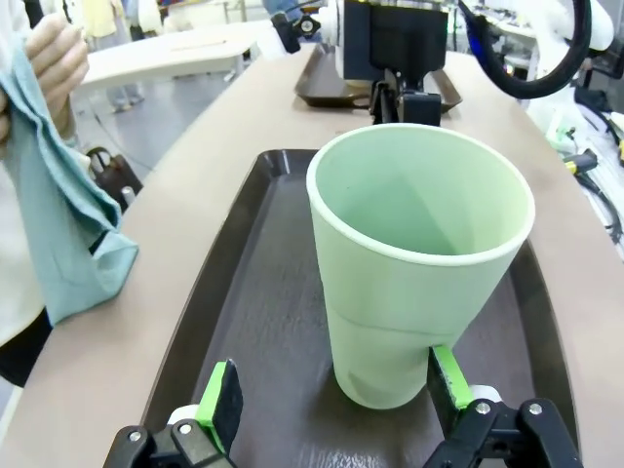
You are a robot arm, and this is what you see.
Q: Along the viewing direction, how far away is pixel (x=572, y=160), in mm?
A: About 645 mm.
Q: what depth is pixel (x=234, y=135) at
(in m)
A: About 0.484 m.
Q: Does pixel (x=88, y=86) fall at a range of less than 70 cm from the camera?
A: No.
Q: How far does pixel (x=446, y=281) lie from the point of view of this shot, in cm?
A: About 10.0 cm.
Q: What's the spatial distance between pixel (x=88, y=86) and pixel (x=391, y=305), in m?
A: About 1.402 m.
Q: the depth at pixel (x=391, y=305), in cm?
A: About 11.6 cm.
